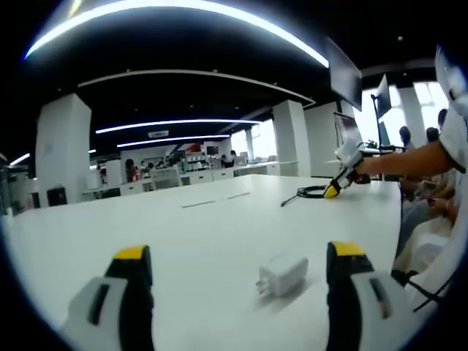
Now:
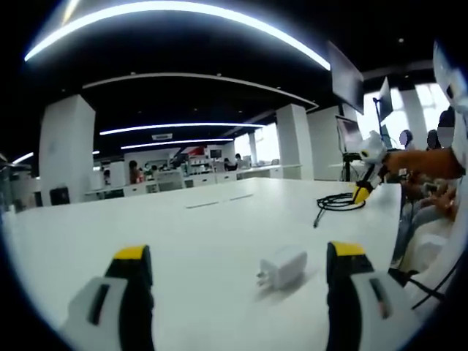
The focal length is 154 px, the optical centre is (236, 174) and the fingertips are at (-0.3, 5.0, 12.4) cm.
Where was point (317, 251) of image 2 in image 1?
[318, 256]
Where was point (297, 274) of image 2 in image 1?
[297, 281]
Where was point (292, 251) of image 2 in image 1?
[292, 257]
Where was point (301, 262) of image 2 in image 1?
[302, 269]
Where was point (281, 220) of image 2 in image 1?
[279, 220]
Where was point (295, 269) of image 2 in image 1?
[295, 276]
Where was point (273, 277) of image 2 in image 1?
[272, 284]
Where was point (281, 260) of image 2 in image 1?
[281, 268]
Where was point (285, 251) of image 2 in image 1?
[285, 257]
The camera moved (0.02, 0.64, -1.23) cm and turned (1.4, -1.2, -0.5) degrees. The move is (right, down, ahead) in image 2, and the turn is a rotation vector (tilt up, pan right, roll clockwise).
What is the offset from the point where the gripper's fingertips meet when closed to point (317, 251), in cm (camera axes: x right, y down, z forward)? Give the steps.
In image 1: (318, 256)
Lens distortion: too large to triangulate
Depth ≈ 19.1 cm
Right of the camera ≈ 12.4 cm
Down from the camera ≈ 11.7 cm
From the fingertips = (right, down, depth) − fingertips = (12.4, 11.7, 19.1) − (-0.3, 5.0, 12.4) = (12.7, 6.7, 6.7) cm
Is that point where the fingertips would close? no
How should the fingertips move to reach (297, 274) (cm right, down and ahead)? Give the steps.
In image 1: (297, 281)
Lens distortion: too large to triangulate
Depth ≈ 13.8 cm
Right of the camera ≈ 6.9 cm
Down from the camera ≈ 11.3 cm
From the fingertips = (right, down, depth) − fingertips = (6.9, 11.3, 13.8) − (-0.3, 5.0, 12.4) = (7.2, 6.3, 1.4) cm
Is that point where the fingertips would close? no
